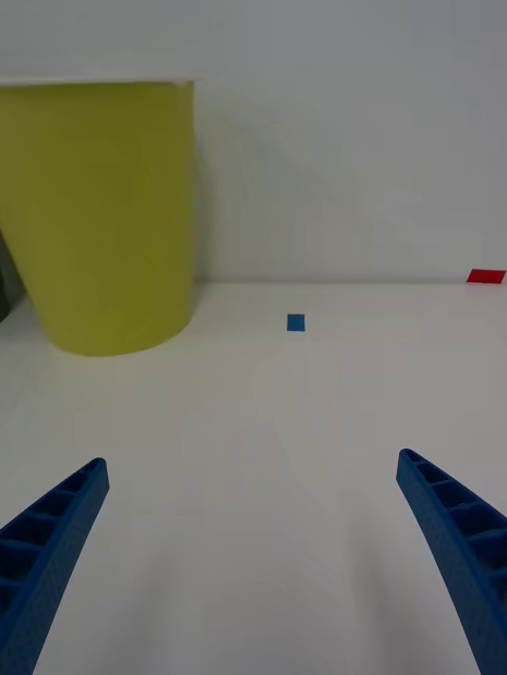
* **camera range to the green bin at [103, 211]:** 33.2 cm
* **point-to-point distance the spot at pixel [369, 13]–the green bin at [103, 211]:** 31.5 cm
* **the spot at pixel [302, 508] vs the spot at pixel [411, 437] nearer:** the spot at pixel [302, 508]
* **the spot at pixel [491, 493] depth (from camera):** 26.7 cm
